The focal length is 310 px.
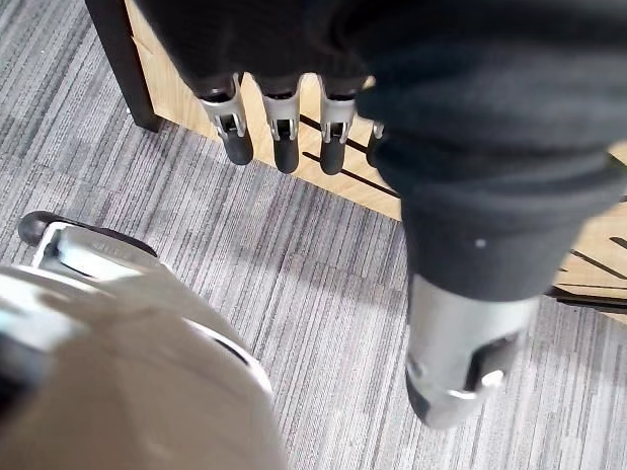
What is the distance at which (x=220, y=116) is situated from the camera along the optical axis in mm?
148

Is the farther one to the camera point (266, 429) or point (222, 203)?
point (222, 203)

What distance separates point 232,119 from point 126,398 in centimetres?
13.1

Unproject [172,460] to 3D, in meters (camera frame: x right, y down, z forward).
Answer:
(-0.055, 0.088, 0.118)

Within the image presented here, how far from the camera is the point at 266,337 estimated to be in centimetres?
70.8

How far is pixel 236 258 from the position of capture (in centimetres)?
69.4

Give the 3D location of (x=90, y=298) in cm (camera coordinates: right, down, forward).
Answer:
(-9.1, 2.6, 12.6)

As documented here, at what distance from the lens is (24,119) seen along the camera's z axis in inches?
23.29

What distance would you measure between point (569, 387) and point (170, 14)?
4.449ft

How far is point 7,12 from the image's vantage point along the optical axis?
592mm

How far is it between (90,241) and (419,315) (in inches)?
9.33

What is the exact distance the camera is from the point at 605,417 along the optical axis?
1003 mm

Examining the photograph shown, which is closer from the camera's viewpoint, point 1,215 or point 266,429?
point 266,429

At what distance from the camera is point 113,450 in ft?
0.344

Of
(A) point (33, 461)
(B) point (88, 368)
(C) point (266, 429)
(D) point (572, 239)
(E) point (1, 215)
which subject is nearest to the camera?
(D) point (572, 239)

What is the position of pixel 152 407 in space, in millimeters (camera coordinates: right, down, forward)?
(-68, 73, 130)

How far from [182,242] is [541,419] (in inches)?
46.14

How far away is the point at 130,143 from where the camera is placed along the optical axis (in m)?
0.642

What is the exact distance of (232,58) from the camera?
85mm

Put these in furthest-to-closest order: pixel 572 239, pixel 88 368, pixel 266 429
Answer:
pixel 266 429
pixel 88 368
pixel 572 239

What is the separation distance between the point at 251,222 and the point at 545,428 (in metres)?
1.104

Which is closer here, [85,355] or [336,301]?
[85,355]
